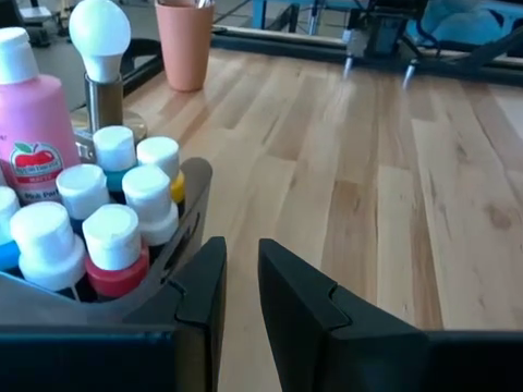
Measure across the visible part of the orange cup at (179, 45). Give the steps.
Real span ≈ 7.1 cm
Opposite edges: (161, 45), (209, 45)
Span in the image = 209 - 161 = 48 px
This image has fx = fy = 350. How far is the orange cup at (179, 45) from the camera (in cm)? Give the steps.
Depth = focal length * real span / span in the image = 350 * 7.1 / 48 = 51.8 cm
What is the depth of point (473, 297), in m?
0.263
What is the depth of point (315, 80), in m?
0.609
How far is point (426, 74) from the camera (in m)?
0.636
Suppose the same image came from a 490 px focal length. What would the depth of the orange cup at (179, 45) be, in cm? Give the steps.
Depth = focal length * real span / span in the image = 490 * 7.1 / 48 = 72.5 cm
